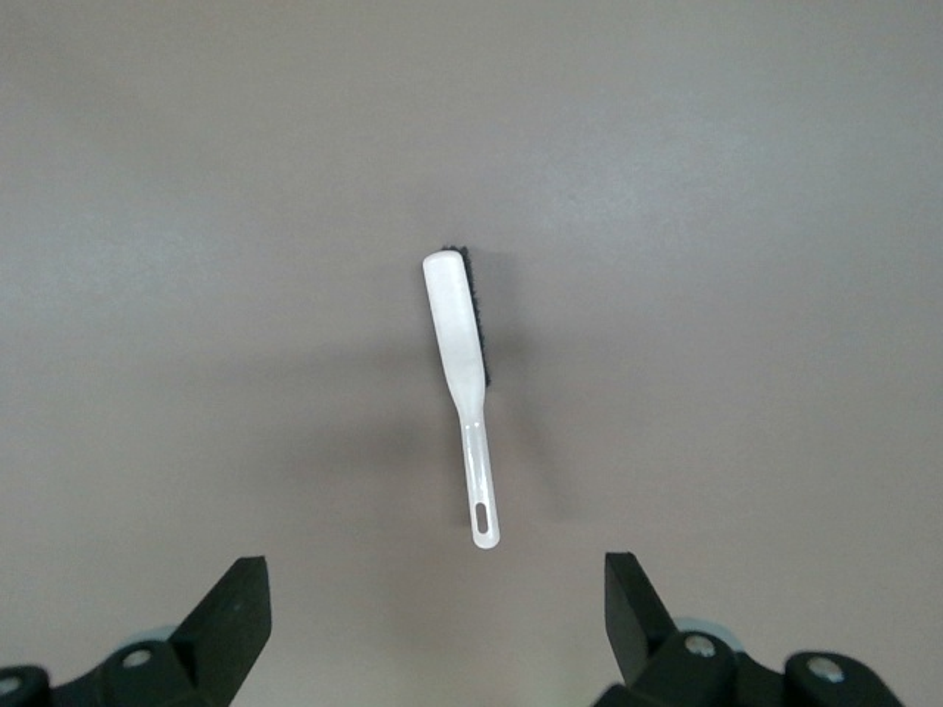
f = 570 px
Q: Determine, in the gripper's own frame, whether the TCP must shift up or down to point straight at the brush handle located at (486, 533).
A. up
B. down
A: B
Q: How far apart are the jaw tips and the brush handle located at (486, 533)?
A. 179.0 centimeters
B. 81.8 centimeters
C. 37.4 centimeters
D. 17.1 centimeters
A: C
